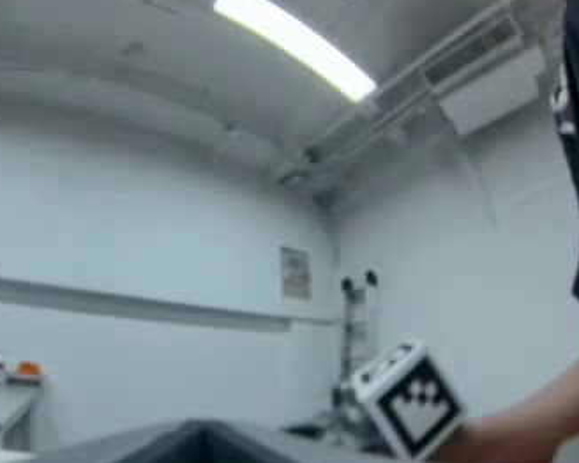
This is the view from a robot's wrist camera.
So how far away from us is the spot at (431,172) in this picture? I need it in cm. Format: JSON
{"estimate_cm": 274.6}
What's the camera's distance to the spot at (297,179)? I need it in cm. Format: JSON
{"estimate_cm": 316.2}
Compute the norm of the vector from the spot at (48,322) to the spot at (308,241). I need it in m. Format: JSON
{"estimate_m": 2.721}
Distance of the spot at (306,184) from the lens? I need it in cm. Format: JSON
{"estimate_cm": 338.7}
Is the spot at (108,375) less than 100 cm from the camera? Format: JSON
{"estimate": false}
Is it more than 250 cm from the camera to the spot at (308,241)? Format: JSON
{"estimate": true}
